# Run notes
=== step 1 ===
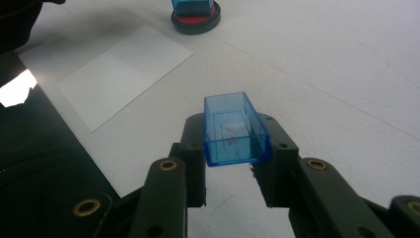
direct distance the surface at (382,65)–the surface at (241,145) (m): 0.223
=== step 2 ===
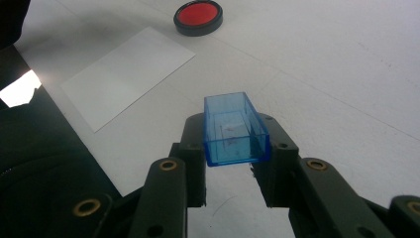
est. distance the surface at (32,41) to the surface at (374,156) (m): 0.475
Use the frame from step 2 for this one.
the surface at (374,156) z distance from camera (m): 0.172
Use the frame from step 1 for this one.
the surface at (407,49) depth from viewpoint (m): 0.223
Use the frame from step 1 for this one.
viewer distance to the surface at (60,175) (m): 0.197
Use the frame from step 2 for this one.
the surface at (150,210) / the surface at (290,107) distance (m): 0.184
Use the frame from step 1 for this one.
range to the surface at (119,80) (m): 0.260
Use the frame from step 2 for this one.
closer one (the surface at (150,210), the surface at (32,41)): surface at (150,210)
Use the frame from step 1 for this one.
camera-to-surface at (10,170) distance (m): 0.201
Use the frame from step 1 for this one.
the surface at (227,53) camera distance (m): 0.258
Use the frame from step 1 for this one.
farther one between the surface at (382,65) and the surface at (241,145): surface at (382,65)
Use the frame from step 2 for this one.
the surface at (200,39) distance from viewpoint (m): 0.285
